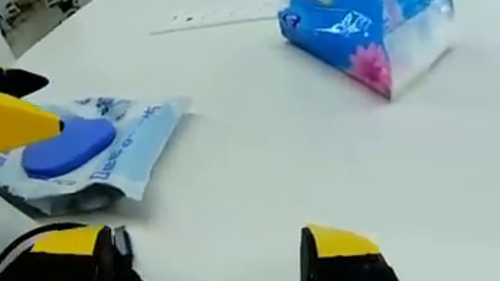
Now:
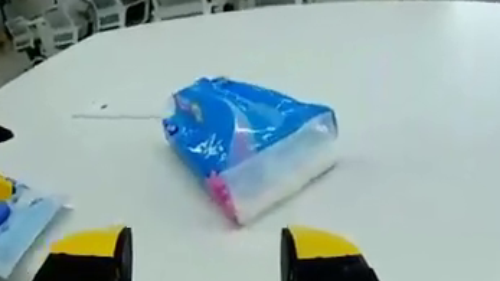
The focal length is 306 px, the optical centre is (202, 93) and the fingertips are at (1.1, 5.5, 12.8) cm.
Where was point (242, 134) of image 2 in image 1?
[391, 4]
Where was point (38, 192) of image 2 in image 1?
[147, 102]
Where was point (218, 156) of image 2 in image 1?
[360, 32]
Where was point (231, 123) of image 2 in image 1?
out of view
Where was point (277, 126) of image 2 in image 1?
out of view
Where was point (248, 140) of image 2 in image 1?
[397, 10]
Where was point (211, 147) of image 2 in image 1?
[350, 26]
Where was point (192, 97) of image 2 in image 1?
out of view
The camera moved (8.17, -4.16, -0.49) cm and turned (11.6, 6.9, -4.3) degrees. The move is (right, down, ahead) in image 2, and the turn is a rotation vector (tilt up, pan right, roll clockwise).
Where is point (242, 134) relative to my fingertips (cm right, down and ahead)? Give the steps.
Same point in image 1: (391, 4)
Lens distortion: too large to triangulate
Estimated depth ≈ 20.0 cm
Right of the camera = (x - centre x) · depth / focal length = (242 - 202) · 20.0 / 306 = 2.6 cm
Down from the camera = (y - centre y) · depth / focal length = (134 - 93) · 20.0 / 306 = 2.7 cm
Offset = (right, down, depth) - fingertips = (2.6, 2.7, 20.0) - (1.1, 5.5, 12.8) = (1.5, -2.8, 7.2) cm
Between the fingers? no
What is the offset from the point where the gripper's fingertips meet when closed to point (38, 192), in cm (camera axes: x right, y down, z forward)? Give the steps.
Same point in image 1: (147, 102)
Lens distortion: too large to triangulate
Estimated depth ≈ 26.7 cm
Right of the camera ≈ -16.8 cm
Down from the camera ≈ 10.0 cm
Offset = (right, down, depth) - fingertips = (-16.8, 10.0, 26.7) - (1.1, 5.5, 12.8) = (-17.9, 4.5, 13.9) cm
Between the fingers? no
